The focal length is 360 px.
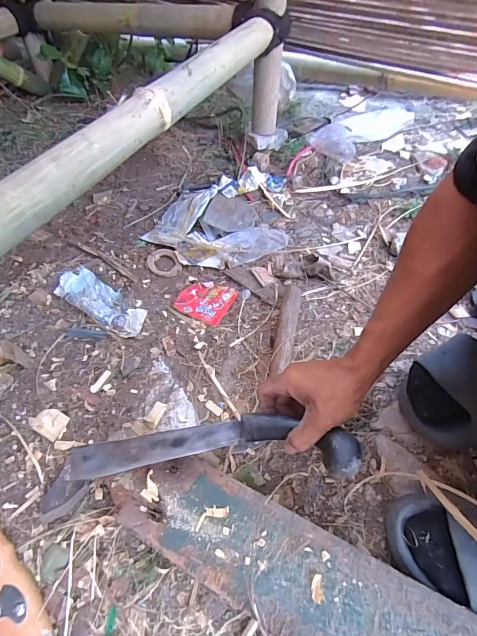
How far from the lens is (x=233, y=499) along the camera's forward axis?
17.01 inches

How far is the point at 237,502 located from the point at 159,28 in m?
1.121

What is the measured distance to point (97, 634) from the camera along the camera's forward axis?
383 mm

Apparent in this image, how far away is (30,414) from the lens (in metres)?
0.542

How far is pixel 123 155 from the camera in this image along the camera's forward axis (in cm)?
51.2

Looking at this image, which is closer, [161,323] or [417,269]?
[417,269]

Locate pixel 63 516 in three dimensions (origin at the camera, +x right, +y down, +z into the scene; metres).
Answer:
(-0.234, 0.264, 0.460)

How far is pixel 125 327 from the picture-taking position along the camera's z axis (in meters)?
0.659

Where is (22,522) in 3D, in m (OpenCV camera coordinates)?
(-0.285, 0.269, 0.450)

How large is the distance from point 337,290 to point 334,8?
31.45 inches

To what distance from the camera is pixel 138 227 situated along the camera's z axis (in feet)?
2.749

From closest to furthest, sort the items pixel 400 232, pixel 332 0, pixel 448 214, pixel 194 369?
pixel 448 214 → pixel 194 369 → pixel 400 232 → pixel 332 0

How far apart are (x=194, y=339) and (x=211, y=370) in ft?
0.272

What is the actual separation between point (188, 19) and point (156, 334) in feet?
2.529

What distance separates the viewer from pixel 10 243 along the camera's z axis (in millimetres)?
396

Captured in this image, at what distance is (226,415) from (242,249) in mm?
381

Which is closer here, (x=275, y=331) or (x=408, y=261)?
(x=408, y=261)

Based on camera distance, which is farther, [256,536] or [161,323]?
[161,323]

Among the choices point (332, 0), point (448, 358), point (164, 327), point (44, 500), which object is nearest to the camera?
point (44, 500)

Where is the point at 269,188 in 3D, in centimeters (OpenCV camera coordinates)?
(7.7, -34.4, 97.4)

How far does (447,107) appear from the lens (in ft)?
4.226

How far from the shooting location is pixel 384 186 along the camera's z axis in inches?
38.21

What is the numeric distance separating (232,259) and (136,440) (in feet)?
1.467
